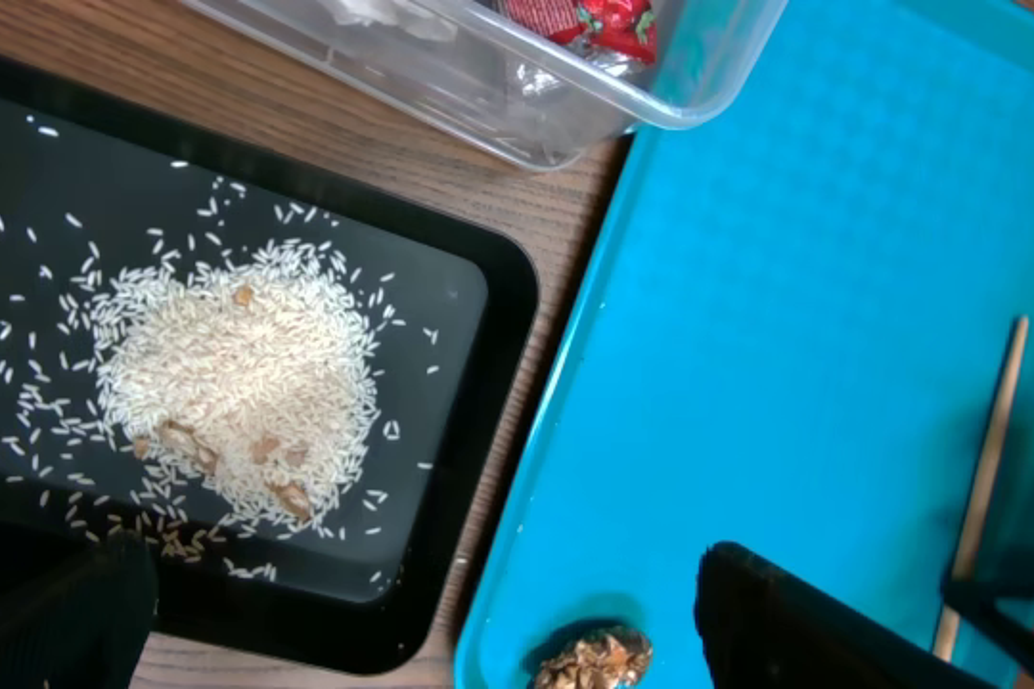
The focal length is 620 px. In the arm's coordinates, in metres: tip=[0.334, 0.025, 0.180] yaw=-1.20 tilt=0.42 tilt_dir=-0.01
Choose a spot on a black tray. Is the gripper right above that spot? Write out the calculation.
Black tray: pixel (314, 621)
Where the gripper would land: (359, 393)
Offset right in the picture ≈ -0.020 m
Offset up in the picture ≈ -0.101 m
Picture right, in the arm's axes = (cos(yaw), sin(yaw)) = (cos(-1.20), sin(-1.20)) = (0.362, -0.932)
Picture up, in the arm's axes = (-sin(yaw), cos(yaw)) = (0.932, 0.362)
Move = offset right × picture right + offset up × picture up = -0.020 × (0.362, -0.932) + (-0.101) × (0.932, 0.362) = (-0.101, -0.018) m
Goal = tip + move = (0.334, 0.025) + (-0.101, -0.018) = (0.233, 0.007) m
Length of the move = √((-0.101)² + (-0.018)²) = 0.103 m
Lined up (within 0.02 m)? 0.103 ≥ 0.02, so no
